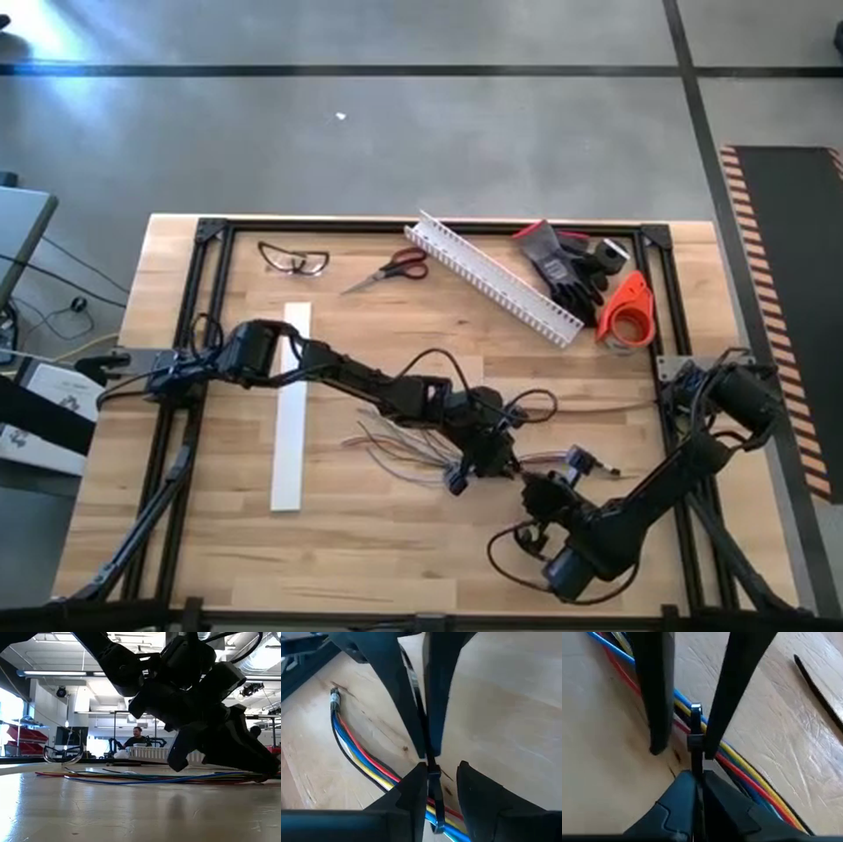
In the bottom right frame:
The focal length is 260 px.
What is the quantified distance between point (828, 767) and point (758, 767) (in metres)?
0.051

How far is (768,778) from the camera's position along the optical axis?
0.149 meters

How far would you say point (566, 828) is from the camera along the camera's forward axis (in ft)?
0.327

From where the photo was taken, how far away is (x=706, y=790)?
0.087 metres

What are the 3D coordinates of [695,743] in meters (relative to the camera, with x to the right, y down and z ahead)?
(-0.004, 0.003, 0.112)

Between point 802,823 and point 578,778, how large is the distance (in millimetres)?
118

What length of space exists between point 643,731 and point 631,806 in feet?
0.125

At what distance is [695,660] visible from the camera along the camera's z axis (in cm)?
16.5

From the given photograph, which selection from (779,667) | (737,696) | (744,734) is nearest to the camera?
(737,696)

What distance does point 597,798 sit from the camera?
0.358ft

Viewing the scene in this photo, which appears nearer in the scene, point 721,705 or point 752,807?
point 752,807

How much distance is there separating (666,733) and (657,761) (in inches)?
0.98

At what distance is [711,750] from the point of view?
0.358 feet

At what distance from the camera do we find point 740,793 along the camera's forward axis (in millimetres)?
83

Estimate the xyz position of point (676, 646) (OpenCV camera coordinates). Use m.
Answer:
(-0.017, -0.057, 0.163)

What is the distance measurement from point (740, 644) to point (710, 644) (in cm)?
8.7

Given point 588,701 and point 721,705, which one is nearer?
point 721,705

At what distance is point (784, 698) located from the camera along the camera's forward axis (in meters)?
0.181

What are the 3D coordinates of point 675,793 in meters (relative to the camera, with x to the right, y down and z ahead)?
(-0.008, 0.018, 0.079)

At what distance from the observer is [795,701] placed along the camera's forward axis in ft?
0.602

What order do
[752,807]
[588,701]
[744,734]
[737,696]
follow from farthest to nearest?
1. [744,734]
2. [588,701]
3. [737,696]
4. [752,807]

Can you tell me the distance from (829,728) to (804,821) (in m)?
0.072

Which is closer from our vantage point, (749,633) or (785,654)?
(749,633)
